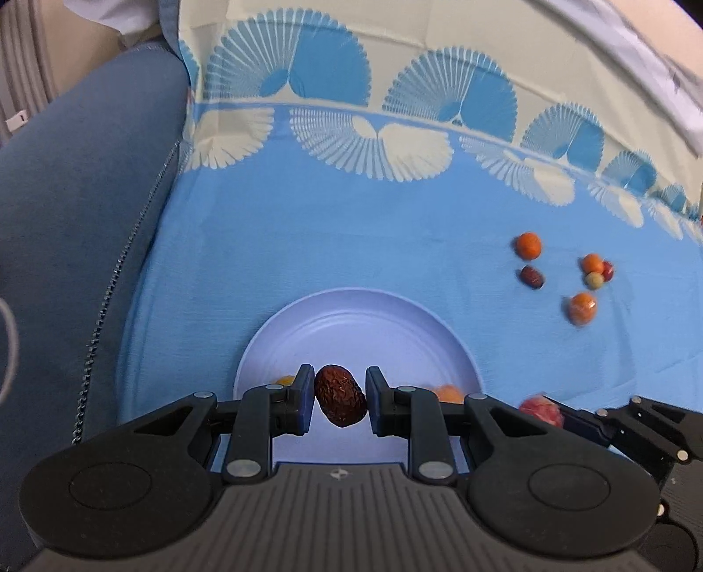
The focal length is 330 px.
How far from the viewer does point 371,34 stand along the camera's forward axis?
1.281ft

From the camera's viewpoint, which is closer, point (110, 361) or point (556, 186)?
point (110, 361)

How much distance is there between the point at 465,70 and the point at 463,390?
0.515m

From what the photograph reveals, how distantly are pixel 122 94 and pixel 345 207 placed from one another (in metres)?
0.315

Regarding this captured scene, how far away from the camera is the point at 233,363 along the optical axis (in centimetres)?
25.8

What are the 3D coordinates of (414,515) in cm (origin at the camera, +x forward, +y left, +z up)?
(4.7, -1.3, -3.9)

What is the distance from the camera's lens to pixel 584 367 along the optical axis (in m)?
0.296

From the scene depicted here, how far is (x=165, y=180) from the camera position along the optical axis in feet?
1.150

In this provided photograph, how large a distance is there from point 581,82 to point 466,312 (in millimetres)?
600

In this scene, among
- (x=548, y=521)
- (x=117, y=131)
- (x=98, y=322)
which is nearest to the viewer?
(x=548, y=521)

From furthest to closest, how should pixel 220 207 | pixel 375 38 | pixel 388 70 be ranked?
pixel 388 70
pixel 375 38
pixel 220 207

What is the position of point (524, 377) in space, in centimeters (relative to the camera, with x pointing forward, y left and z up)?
(28.5, -18.4, -8.4)

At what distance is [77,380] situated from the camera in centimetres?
17.2

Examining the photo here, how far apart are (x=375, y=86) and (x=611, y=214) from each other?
21.75 inches

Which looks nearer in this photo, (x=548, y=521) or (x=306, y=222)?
(x=548, y=521)

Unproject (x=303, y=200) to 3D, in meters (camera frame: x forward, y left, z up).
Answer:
(0.387, 0.046, 0.113)

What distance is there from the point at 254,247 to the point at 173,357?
0.474ft

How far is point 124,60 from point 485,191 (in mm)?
590

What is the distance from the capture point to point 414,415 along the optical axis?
0.087 metres

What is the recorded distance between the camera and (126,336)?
246 millimetres

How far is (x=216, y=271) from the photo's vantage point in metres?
0.308

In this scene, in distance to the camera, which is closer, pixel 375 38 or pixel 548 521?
pixel 548 521

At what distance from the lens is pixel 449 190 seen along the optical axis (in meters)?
0.439
